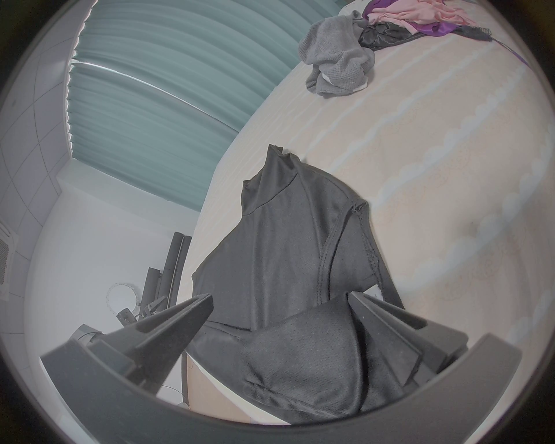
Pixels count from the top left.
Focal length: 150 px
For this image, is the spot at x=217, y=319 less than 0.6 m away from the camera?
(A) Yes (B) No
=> (A)
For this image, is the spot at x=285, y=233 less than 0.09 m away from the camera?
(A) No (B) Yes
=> (A)
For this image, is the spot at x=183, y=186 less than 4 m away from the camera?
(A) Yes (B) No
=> (A)
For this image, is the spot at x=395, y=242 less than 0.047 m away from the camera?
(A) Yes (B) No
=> (B)
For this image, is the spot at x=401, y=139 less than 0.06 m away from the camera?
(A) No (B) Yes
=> (A)
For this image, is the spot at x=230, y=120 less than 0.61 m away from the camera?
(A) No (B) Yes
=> (A)
